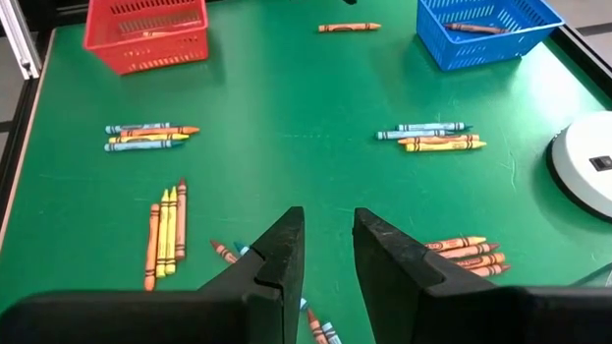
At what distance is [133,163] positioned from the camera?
363 millimetres

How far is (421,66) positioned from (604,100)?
0.736ft

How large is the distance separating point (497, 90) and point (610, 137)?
12.5 centimetres

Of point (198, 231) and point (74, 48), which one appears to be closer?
point (198, 231)

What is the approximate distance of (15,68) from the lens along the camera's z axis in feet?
1.480

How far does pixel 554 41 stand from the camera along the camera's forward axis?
0.451 meters

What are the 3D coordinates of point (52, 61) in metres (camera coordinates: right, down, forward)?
(-0.368, -0.160, 0.455)

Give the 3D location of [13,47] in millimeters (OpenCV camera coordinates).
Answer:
(-402, -170, 430)

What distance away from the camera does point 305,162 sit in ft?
1.181

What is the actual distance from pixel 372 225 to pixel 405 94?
354 millimetres

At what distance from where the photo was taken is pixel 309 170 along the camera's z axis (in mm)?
355

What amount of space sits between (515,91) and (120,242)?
0.494 m

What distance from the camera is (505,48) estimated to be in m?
0.408

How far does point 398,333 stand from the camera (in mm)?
72

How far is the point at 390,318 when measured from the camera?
0.076 m

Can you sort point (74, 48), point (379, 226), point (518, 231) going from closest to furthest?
point (379, 226)
point (518, 231)
point (74, 48)

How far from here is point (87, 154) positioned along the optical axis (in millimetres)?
371

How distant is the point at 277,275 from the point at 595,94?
0.516 m

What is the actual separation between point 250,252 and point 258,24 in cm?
48.4

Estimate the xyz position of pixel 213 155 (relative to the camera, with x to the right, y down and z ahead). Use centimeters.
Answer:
(-10.6, -1.9, 36.7)

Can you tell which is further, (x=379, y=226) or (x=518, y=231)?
(x=518, y=231)

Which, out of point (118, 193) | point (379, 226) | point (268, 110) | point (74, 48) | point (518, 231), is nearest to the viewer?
point (379, 226)
